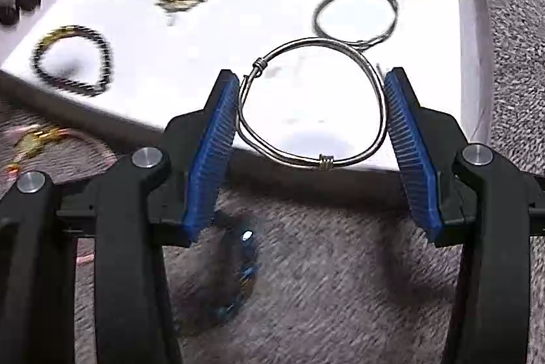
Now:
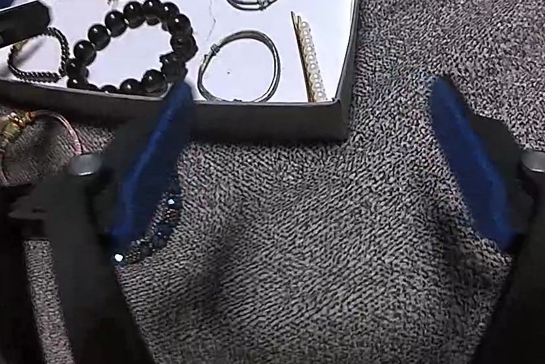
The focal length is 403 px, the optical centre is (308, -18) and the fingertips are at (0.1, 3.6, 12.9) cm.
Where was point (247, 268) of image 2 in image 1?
[343, 353]
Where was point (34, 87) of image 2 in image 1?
[64, 98]
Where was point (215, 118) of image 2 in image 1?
[307, 175]
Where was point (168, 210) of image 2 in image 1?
[242, 280]
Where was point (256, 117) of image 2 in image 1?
[359, 179]
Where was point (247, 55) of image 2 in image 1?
[346, 102]
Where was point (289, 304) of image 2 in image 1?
out of view
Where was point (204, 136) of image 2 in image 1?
[290, 196]
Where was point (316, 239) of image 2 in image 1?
[428, 322]
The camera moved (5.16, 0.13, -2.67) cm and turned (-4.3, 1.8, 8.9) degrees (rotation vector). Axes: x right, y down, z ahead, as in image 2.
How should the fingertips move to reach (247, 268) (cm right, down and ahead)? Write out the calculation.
Match in image 1: (343, 353)
Lens distortion: too large to triangulate
Estimated depth: about 13.1 cm
Right of the camera: about -2.4 cm
Down from the camera: about 11.5 cm
From the fingertips = (right, down, depth) - fingertips = (-2.4, 11.5, 13.1) - (0.1, 3.6, 12.9) = (-2.5, 7.9, 0.2) cm
Is that point where the fingertips would close? no
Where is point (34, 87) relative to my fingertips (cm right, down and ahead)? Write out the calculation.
Match in image 1: (64, 98)
Lens distortion: too large to triangulate
Estimated depth: about 18.0 cm
Right of the camera: about -15.2 cm
Down from the camera: about 5.8 cm
From the fingertips = (right, down, depth) - fingertips = (-15.2, 5.8, 18.0) - (0.1, 3.6, 12.9) = (-15.3, 2.2, 5.1) cm
Is that point where the fingertips would close? no
